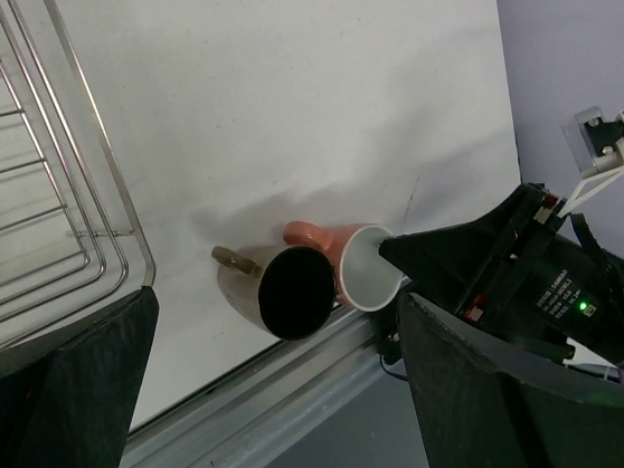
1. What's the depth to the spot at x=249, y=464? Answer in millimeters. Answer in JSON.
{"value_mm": 384}
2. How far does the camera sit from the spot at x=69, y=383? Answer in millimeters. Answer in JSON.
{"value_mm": 89}
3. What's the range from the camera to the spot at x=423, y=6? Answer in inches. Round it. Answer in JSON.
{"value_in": 19}
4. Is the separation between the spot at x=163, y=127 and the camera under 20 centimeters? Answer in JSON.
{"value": false}
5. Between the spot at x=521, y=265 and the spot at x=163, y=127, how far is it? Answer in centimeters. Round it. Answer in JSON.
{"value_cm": 27}
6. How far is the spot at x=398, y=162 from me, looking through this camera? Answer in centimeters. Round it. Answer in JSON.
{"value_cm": 48}
